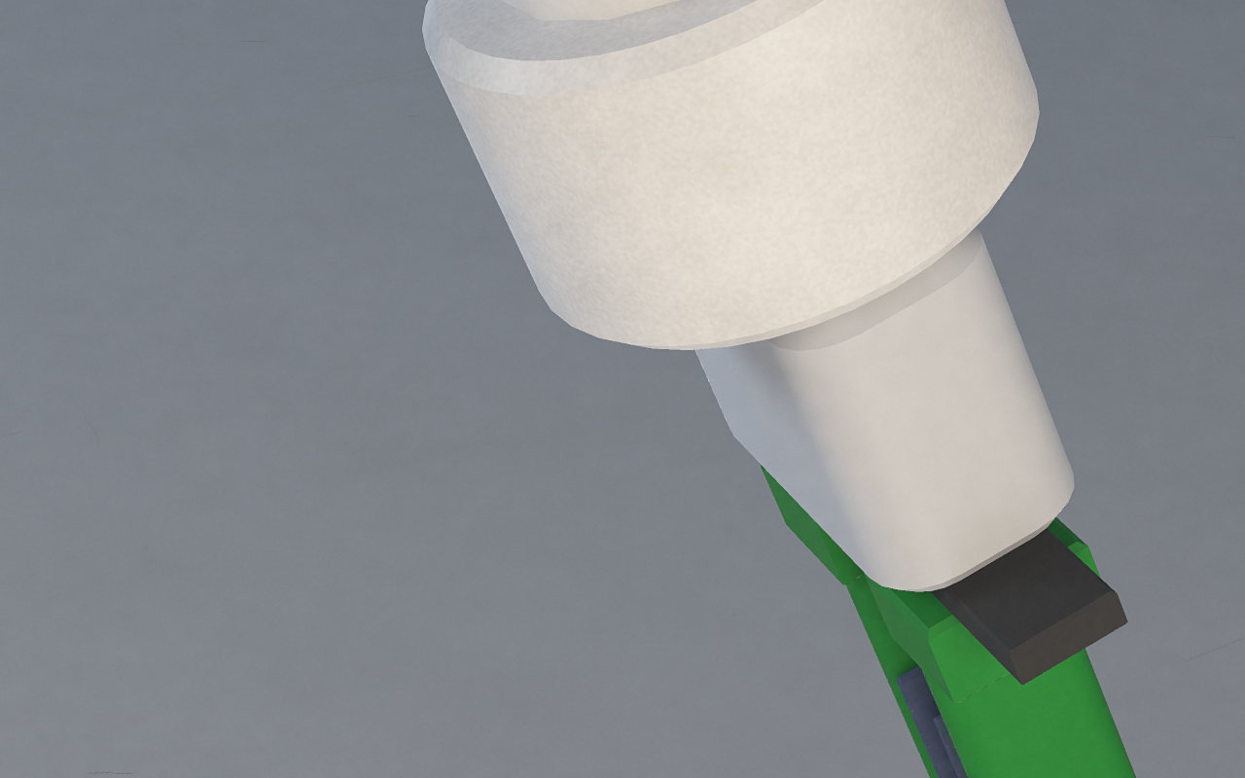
Which is closer: the point at (803,516), the point at (563,52)?
[a] the point at (803,516)
[b] the point at (563,52)
b

Depth estimate for the point at (314,621), please.
[a] 5.461 m
[b] 1.212 m
[c] 2.573 m
b

Tell me the distance from the camera to the point at (41,733).
[a] 2.975 m
[b] 1.839 m
[c] 1.136 m
c

Is the point at (649,193) at a shallower depth than the point at (602,341)?
[a] Yes
[b] No
a

